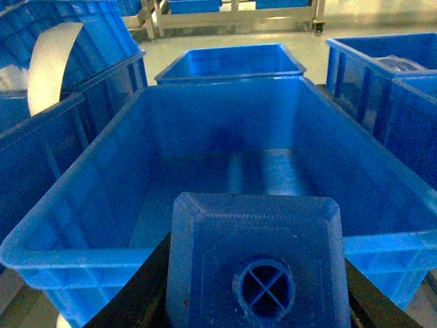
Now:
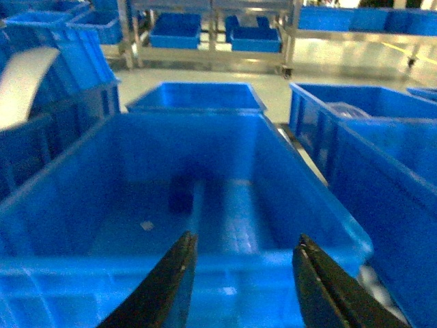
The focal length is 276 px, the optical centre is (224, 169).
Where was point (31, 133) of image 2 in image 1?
[66, 114]
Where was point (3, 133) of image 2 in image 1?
[40, 117]
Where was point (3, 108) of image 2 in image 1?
[36, 91]
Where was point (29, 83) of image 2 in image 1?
[57, 62]
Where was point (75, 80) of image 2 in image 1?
[101, 56]
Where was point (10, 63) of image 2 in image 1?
[37, 41]
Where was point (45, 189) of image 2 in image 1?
[87, 173]
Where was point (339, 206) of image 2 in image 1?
[415, 179]
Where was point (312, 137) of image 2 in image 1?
[356, 97]
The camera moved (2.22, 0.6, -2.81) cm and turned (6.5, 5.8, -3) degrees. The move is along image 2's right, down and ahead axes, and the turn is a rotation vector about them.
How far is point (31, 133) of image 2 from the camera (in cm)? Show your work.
Match in image 1: (66, 114)
Lens distortion: small
Corrected for the turn = (66, 114) rotated by (-6.5, -5.8, 3) degrees = (32, 134)
Shift in x = 32 − 31 = 1 px, too small to triangulate
Depth by eye ≈ 50.2 cm
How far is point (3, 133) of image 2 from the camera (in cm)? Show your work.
Match in image 1: (40, 117)
Lens distortion: small
Corrected for the turn = (40, 117) rotated by (-6.5, -5.8, 3) degrees = (3, 135)
Shift in y = 135 − 133 = 2 px, too small to triangulate
Depth by eye ≈ 43.3 cm
